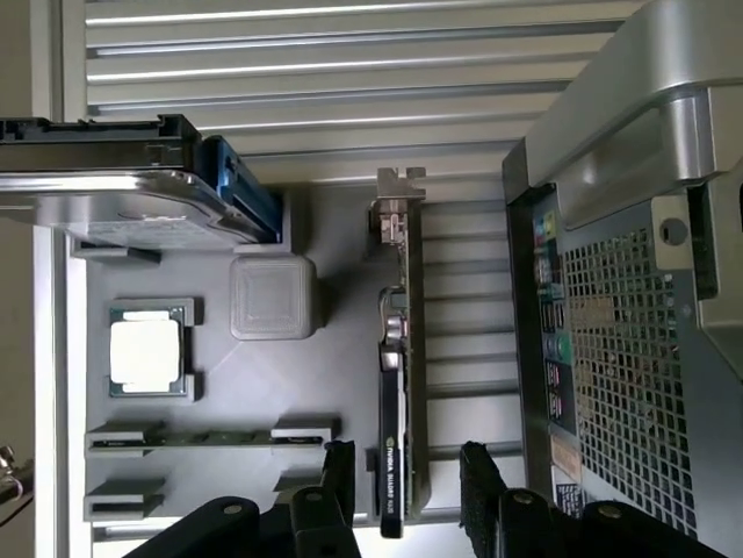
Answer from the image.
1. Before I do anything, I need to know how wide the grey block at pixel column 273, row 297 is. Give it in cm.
3.0 cm
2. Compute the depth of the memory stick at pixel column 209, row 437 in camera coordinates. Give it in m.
0.278 m
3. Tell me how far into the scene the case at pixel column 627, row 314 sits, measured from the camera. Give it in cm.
18.6 cm
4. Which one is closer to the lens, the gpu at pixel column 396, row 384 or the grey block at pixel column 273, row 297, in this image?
the grey block
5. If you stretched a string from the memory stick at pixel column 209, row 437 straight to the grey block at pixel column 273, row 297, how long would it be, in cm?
16.6 cm
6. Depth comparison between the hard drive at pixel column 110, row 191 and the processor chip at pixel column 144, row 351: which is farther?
the processor chip
